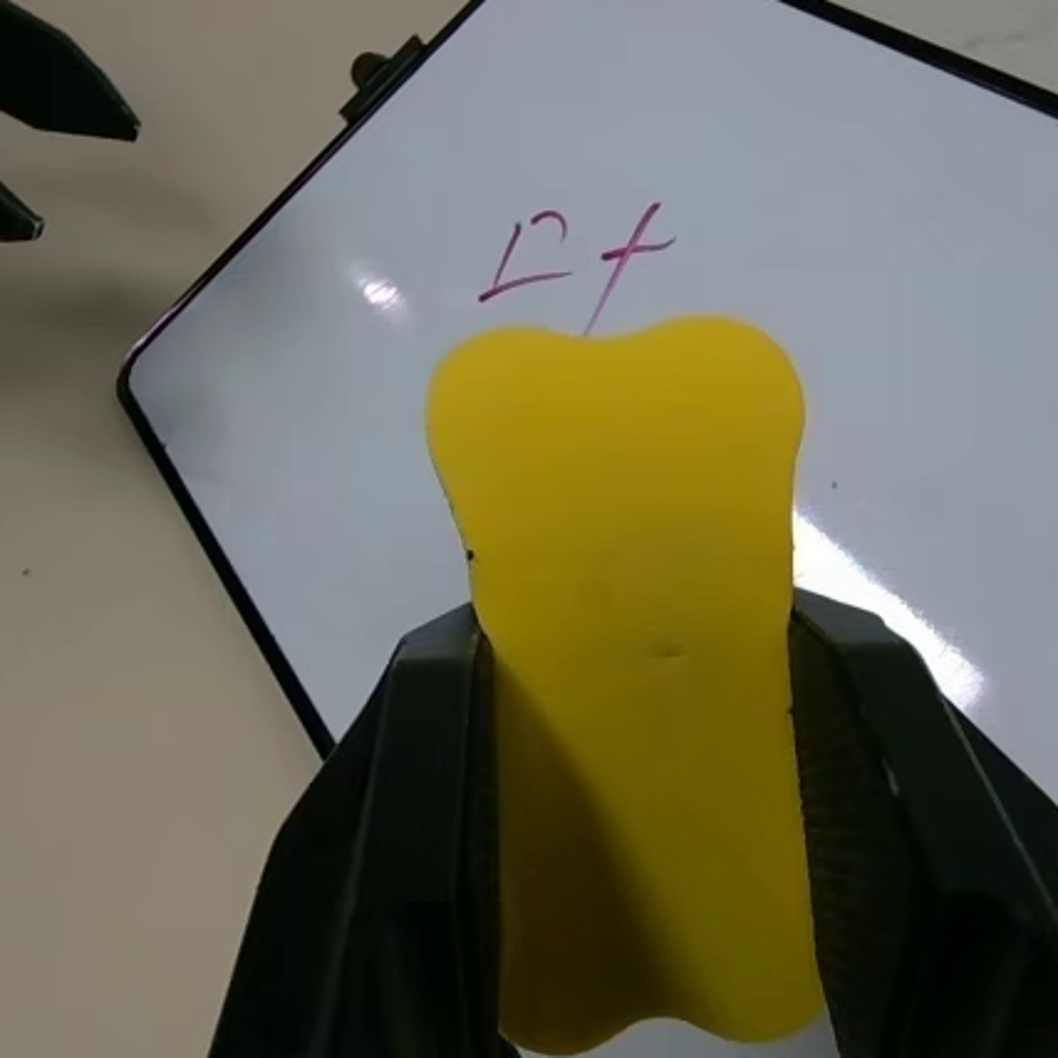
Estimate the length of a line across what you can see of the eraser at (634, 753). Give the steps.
Real span ~ 6.2 cm
Edge pixels: (611, 337), (649, 1019)
Span in the image = sqrt((649 - 611)**2 + (1019 - 337)**2) = 683 px
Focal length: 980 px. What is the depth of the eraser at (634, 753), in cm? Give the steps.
Depth = focal length * real span / span in the image = 980 * 6.2 / 683 = 8.9 cm
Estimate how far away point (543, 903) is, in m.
0.09
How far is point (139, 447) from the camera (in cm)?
28.0
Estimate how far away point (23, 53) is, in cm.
25.9
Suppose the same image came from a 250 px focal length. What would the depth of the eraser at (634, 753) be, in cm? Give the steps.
Depth = focal length * real span / span in the image = 250 * 6.2 / 683 = 2.3 cm
